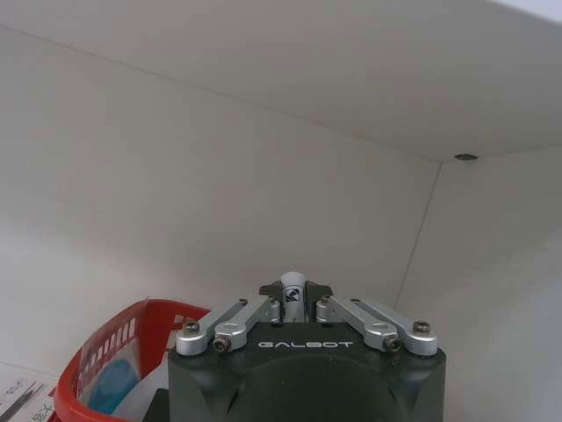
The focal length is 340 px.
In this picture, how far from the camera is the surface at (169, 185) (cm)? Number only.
34.5
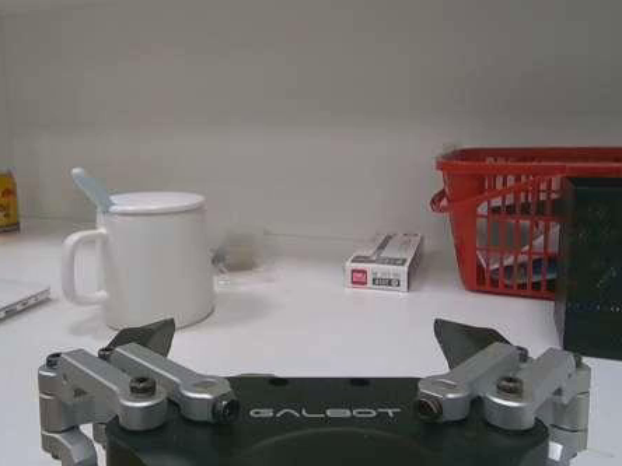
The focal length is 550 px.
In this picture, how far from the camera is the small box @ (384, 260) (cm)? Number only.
51.6
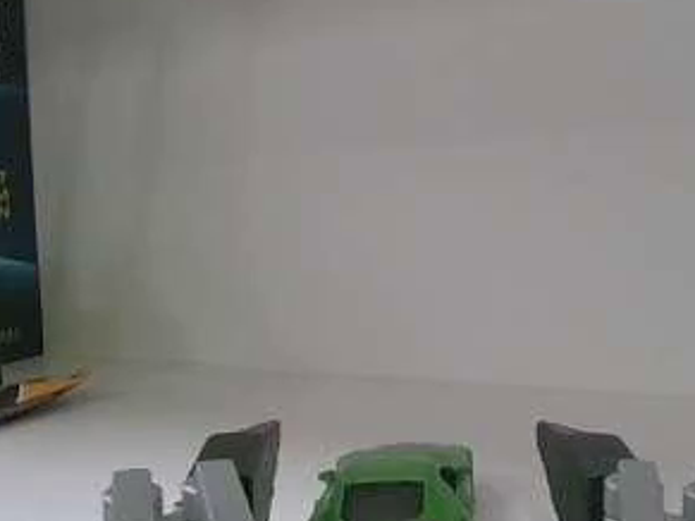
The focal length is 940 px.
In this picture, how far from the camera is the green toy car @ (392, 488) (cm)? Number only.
21.8
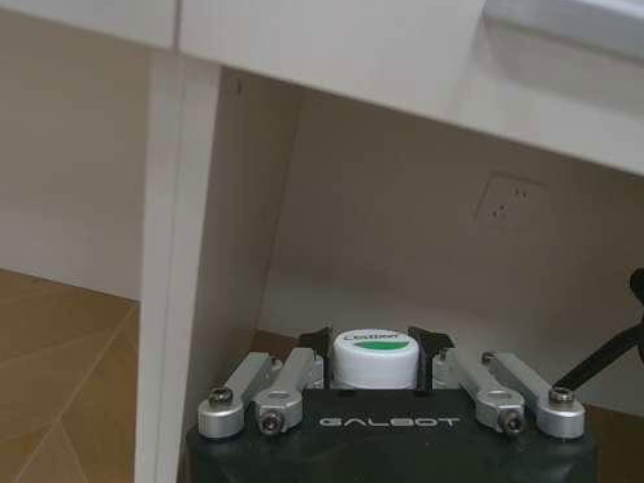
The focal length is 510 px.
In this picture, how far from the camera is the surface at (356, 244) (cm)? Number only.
76.7
